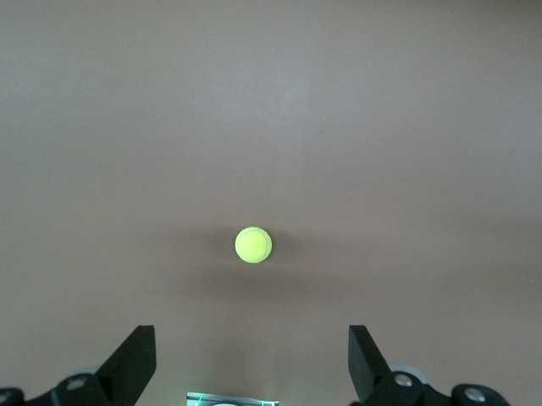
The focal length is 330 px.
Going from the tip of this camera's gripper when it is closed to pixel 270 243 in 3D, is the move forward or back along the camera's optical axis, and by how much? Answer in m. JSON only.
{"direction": "forward", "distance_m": 0.423}

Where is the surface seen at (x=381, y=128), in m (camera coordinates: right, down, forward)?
(0.193, -0.141, 0.586)

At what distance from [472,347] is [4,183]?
3.177 feet

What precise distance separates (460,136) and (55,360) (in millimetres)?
911

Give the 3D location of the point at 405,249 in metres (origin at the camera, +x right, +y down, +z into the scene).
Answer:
(0.252, 0.083, 0.626)

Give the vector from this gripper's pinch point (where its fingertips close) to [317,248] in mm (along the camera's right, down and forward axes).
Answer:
(93, 17, 463)

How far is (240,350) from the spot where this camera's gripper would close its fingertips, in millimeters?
557

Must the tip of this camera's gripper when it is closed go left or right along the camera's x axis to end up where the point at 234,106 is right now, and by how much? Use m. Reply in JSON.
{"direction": "left", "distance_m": 0.060}

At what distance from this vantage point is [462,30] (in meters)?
0.555

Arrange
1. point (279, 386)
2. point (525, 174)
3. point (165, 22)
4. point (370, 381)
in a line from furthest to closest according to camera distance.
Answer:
point (279, 386) > point (525, 174) > point (165, 22) > point (370, 381)

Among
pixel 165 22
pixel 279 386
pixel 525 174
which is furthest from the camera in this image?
pixel 279 386

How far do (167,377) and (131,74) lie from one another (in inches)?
23.68

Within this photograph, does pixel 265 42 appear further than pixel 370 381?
Yes

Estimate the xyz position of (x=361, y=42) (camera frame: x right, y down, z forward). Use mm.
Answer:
(150, -282, 560)

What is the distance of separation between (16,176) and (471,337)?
937mm

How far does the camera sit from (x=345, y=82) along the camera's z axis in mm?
572

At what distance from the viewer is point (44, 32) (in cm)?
56.2

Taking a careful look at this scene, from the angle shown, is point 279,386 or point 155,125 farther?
point 279,386

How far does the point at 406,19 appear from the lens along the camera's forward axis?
553mm

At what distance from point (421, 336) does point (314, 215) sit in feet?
1.093

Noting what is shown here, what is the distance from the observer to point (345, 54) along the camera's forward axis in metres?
0.564

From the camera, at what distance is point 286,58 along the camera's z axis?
566 mm

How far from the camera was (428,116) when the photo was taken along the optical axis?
1.906 ft

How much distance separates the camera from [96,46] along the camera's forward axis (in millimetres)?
565

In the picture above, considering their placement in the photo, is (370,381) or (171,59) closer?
(370,381)

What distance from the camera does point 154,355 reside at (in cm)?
16.2

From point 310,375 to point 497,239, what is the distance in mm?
457
